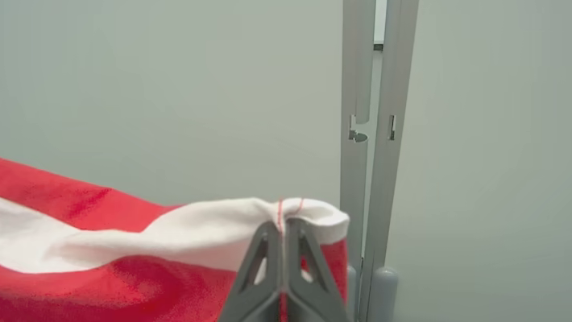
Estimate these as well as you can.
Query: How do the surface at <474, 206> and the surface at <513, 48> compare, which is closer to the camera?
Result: The surface at <513, 48>.
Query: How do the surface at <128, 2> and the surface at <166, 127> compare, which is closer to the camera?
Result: The surface at <128, 2>.
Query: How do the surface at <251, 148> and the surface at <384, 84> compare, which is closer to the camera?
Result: The surface at <384, 84>.
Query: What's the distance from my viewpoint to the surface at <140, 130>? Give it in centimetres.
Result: 63 centimeters.
